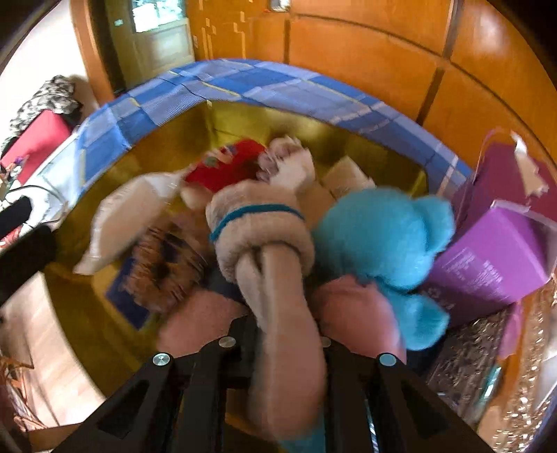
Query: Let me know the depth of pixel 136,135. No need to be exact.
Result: About 27 cm.
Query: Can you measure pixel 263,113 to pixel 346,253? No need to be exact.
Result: About 19 cm.
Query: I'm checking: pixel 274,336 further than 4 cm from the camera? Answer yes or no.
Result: Yes.
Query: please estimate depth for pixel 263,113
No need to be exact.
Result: About 21 cm.
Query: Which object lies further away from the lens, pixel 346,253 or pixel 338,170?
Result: Pixel 338,170.
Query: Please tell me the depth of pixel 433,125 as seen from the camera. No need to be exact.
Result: About 28 cm.
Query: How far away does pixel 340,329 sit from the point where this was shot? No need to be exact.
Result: About 8 cm.
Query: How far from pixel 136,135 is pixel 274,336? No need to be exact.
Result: About 37 cm.
